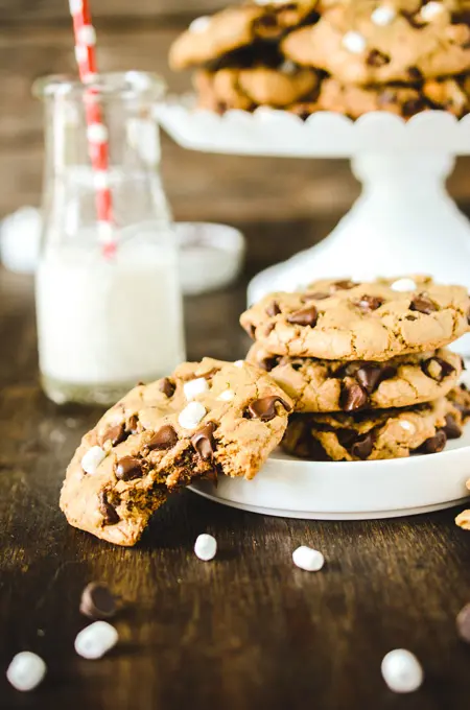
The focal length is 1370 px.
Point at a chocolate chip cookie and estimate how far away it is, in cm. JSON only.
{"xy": [171, 444], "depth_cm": 44.5}
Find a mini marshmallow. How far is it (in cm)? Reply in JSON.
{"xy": [402, 670], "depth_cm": 37.6}
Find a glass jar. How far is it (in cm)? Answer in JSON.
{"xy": [75, 263], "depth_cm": 58.8}
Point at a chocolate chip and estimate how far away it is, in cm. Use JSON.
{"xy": [266, 407], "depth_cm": 44.6}
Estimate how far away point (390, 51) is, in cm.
61.2
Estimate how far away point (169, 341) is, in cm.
61.3
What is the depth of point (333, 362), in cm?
47.1
